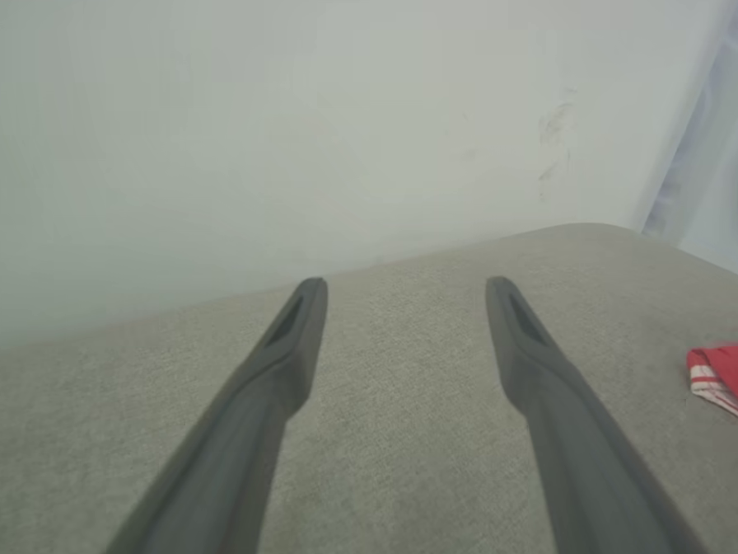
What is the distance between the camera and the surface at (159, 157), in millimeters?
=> It's about 403 mm away.
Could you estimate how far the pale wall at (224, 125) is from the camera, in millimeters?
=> Close to 417 mm.
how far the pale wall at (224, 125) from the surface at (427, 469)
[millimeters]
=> Estimated: 371 mm.
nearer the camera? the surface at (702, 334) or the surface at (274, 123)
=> The nearer one is the surface at (702, 334).
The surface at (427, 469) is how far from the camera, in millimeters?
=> Close to 197 mm.
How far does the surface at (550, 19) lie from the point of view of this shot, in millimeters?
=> I'd estimate 544 mm.
